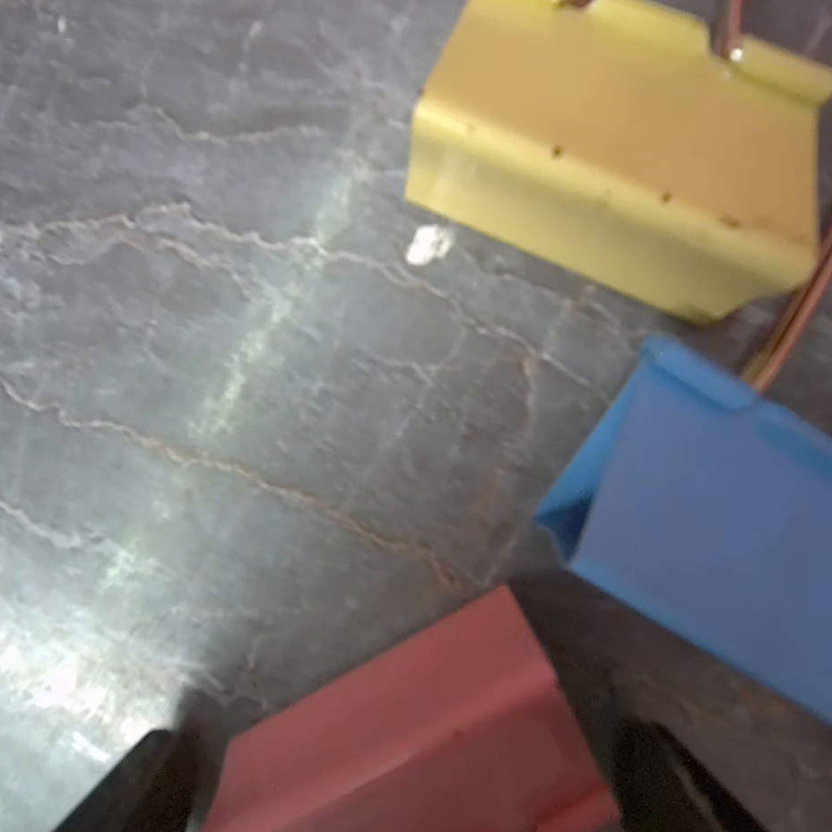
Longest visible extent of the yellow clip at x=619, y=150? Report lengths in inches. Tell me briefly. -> Best guess, 2.0 inches.
